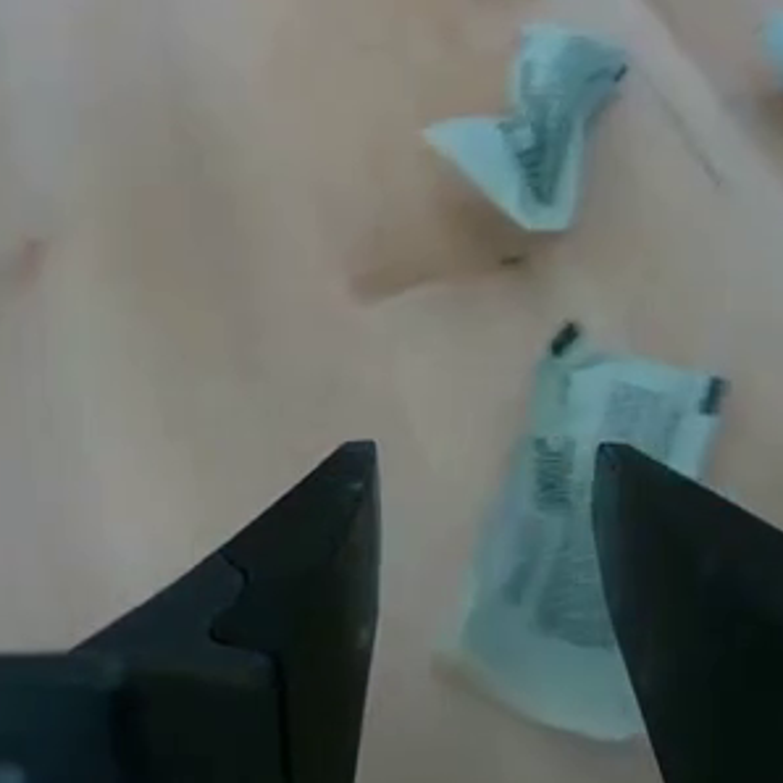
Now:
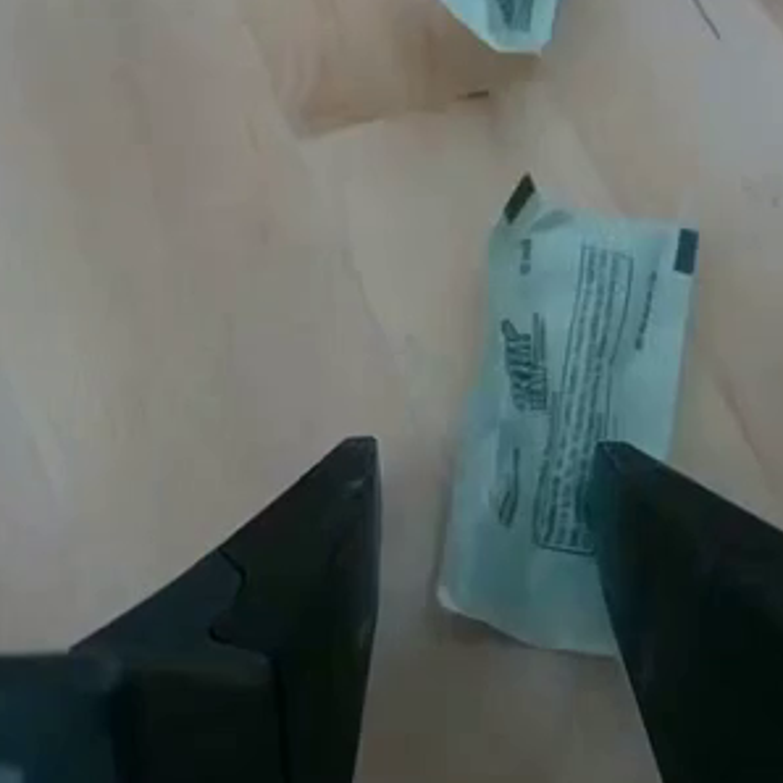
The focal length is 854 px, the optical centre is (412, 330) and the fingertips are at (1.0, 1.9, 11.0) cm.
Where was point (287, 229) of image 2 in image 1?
[349, 384]
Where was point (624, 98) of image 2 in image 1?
[642, 256]
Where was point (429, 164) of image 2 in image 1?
[470, 325]
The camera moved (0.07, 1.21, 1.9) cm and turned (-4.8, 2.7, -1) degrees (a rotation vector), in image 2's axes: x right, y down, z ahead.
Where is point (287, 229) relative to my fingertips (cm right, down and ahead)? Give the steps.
Same point in image 1: (349, 384)
Lens distortion: small
With the camera's turn undone = (349, 384) rotated by (4.8, -2.7, 1) degrees = (308, 311)
Disparity in y = 311 - 229 = 82 px
Pixels from centre = 311 - 330 = -19 px
Depth = (focal length · move down - pixels from centre · move ahead) / disparity = (854 · 1.21 - (-19) · 1.9) / 82 = (1033.34 - (-36.1)) / 82 = 1069.44 / 82 = 13.0 cm
Right of the camera = (x - centre x) · depth / focal length = (287 - 412) · 13.0 / 854 = -1.9 cm
Down from the camera = (y - centre y) · depth / focal length = (229 - 330) · 13.0 / 854 = -1.5 cm
Offset = (right, down, depth) - fingertips = (-1.9, -1.5, 13.0) - (1.0, 1.9, 11.0) = (-2.9, -3.4, 2.0) cm
Is that point where the fingertips would close? no
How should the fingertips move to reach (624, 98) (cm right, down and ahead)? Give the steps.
Same point in image 1: (642, 256)
Lens distortion: small
With the camera's turn undone = (642, 256) rotated by (4.8, -2.7, 1) degrees = (603, 188)
Disparity in y = 188 - 98 = 90 px
Pixels from centre = 188 - 330 = -142 px
Depth = (focal length · move down - pixels from centre · move ahead) / disparity = (854 · 1.21 - (-142) · 1.9) / 90 = (1033.34 - (-269.8)) / 90 = 1303.14 / 90 = 14.5 cm
Right of the camera = (x - centre x) · depth / focal length = (624 - 412) · 14.5 / 854 = 3.6 cm
Down from the camera = (y - centre y) · depth / focal length = (98 - 330) · 14.5 / 854 = -3.9 cm
Offset = (right, down, depth) - fingertips = (3.6, -3.9, 14.5) - (1.0, 1.9, 11.0) = (2.6, -5.8, 3.5) cm
Is that point where the fingertips would close? no
